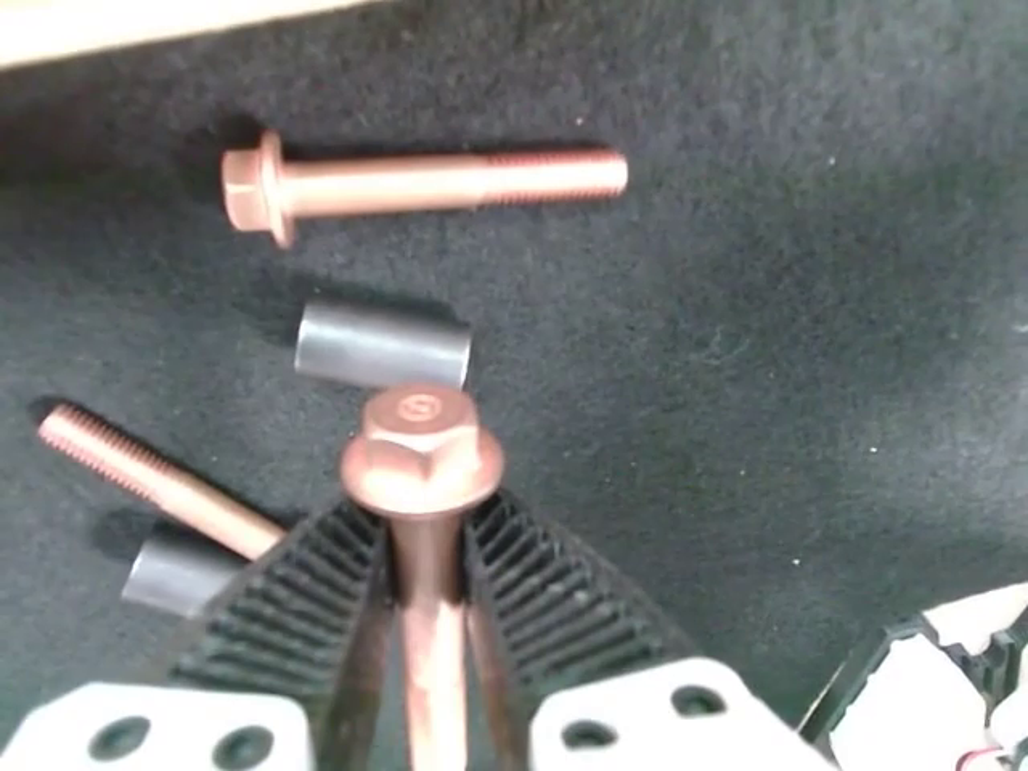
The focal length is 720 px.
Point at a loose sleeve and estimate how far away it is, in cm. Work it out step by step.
Position in the image: (383, 347)
Opposite edges: (298, 336), (470, 359)
Size in pixels = √((470 - 298)² + (359 - 336)²) = 174 px
Physical size ≈ 3.7 cm
Distance = focal length · physical size / size in pixels = 720 · 3.7 / 174 = 15.3 cm
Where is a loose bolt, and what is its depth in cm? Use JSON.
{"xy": [420, 179], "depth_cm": 14.3}
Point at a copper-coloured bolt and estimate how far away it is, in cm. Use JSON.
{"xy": [420, 460], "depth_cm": 9.9}
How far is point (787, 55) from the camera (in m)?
0.142
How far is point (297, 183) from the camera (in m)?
0.140
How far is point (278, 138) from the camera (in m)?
0.145
